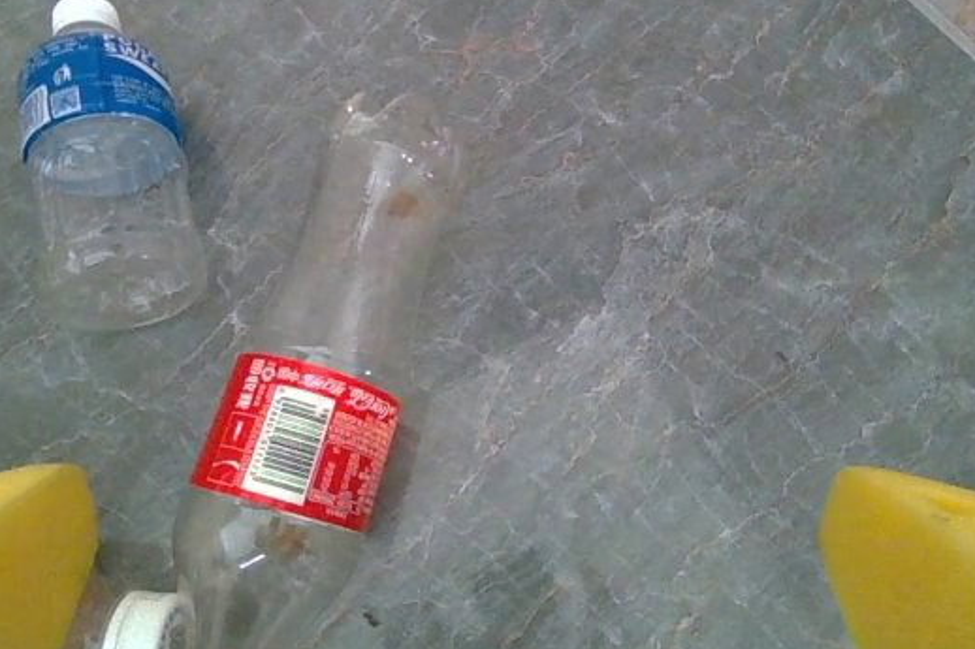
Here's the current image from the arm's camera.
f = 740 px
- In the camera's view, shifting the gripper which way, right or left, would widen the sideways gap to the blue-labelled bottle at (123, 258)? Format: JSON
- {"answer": "right"}
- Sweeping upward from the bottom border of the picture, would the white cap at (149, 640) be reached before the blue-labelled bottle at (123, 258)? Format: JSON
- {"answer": "yes"}
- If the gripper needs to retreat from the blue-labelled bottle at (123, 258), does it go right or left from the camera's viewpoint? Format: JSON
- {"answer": "right"}
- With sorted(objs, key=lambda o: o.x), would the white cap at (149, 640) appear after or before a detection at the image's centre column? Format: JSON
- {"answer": "before"}
